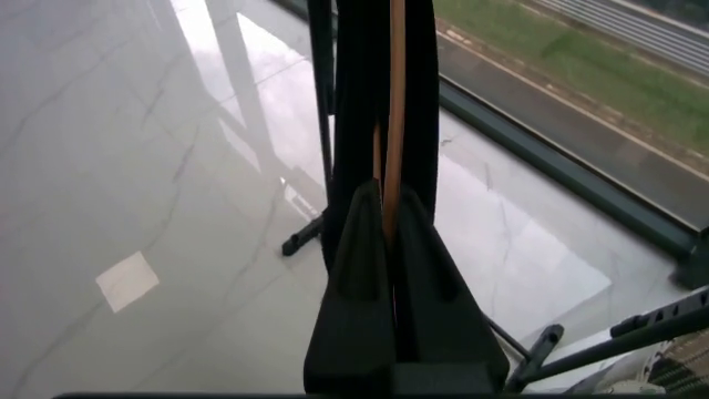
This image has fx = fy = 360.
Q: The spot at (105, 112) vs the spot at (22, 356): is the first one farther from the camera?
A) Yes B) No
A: A
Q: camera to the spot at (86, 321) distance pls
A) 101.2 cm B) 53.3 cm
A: A
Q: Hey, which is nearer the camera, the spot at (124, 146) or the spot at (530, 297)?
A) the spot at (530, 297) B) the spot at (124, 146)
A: A
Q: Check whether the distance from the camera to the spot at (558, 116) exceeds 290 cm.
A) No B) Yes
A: A
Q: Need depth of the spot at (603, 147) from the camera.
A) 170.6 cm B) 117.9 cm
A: B
